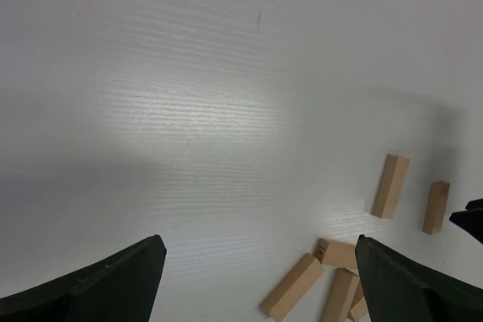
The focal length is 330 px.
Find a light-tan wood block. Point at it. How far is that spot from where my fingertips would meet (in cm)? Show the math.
Where the fingertips would meet: at (257, 243), depth ~ 14.9 cm
Light-tan wood block: at (335, 311), depth ~ 38.5 cm
Ahead = object depth - fingertip depth = 38.5 - 14.9 = 23.6 cm
Right of the fingertips ~ 8.0 cm
Down from the fingertips ~ 10.8 cm
Total distance = sqrt(ahead**2 + right**2 + down**2) = sqrt(23.6**2 + 8.0**2 + 10.8**2) = 27.2 cm
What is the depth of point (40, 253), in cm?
21.0
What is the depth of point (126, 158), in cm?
22.4
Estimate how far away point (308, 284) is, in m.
0.346
